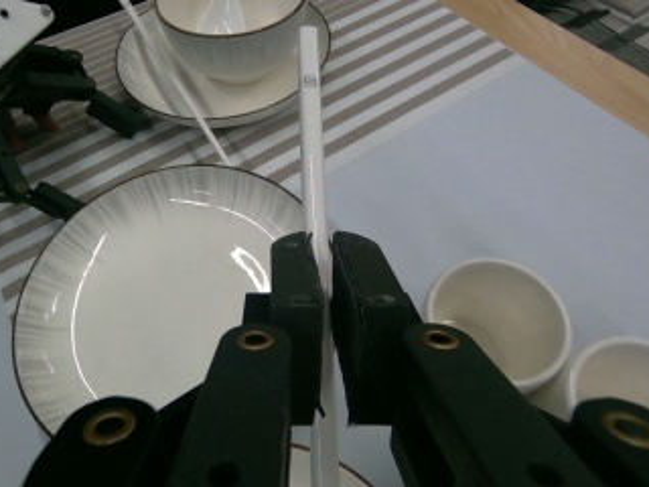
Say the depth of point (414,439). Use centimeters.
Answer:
I'd estimate 7.2 centimeters.
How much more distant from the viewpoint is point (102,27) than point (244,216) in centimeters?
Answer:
My estimate is 13.8 centimeters.
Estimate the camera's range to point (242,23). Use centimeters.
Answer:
Looks like 36.0 centimeters.
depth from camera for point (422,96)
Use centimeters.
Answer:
About 37.4 centimeters.
